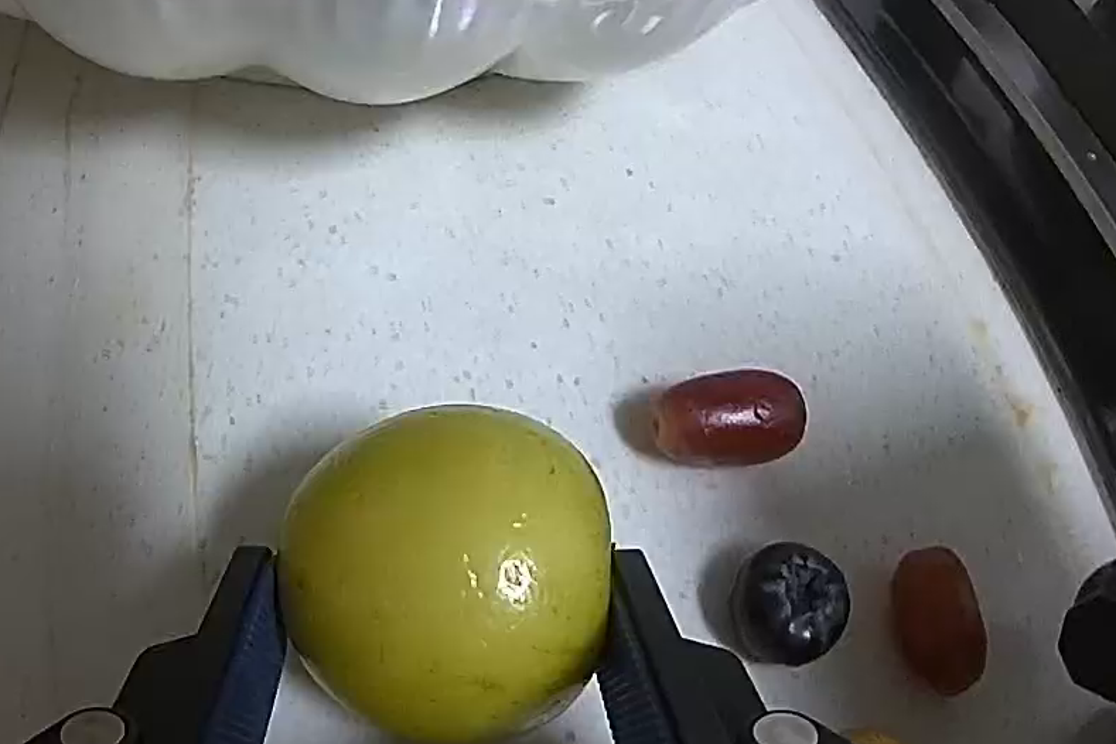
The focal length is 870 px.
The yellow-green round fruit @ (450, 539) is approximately 4.2 cm in width.
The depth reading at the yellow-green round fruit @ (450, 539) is 10.1 cm.
